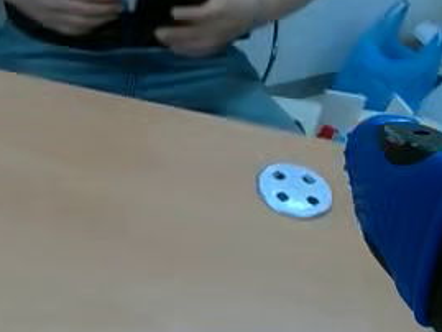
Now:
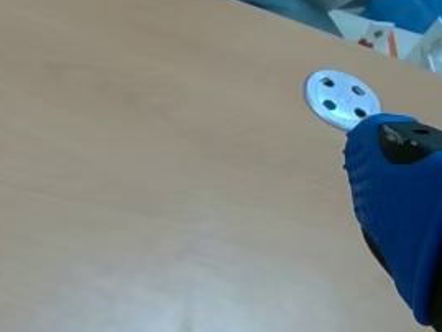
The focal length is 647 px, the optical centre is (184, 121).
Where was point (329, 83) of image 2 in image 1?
[280, 175]
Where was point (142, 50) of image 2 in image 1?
[95, 168]
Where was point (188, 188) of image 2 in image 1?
[148, 295]
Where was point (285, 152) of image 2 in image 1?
[240, 247]
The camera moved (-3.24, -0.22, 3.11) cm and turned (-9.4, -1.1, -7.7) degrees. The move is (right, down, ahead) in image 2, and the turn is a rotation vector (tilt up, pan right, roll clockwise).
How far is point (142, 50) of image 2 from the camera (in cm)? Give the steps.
In image 1: (95, 168)
Lens distortion: small
Corrected for the turn = (95, 168) rotated by (9.4, 1.1, 7.7) degrees = (109, 50)
Parallax in x = 109 - 142 = -33 px
Pixels from centre = 109 - 184 = -75 px
Depth = (focal length * move right - pixels from centre * move ahead) / parallax = (647 * (-3.24) - (-75) * 3.11) / (-33) = (-2096.28 - (-233.25)) / (-33) = -1863.03 / (-33) = 56.5 cm
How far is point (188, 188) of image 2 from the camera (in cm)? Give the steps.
In image 1: (148, 295)
Lens distortion: small
Corrected for the turn = (148, 295) rotated by (9.4, 1.1, 7.7) degrees = (146, 180)
Parallax in x = 146 - 188 = -42 px
Pixels from centre = 146 - 184 = -38 px
Depth = (focal length * move right - pixels from centre * move ahead) / parallax = (647 * (-3.24) - (-38) * 3.11) / (-42) = (-2096.28 - (-118.18)) / (-42) = -1978.1 / (-42) = 47.1 cm
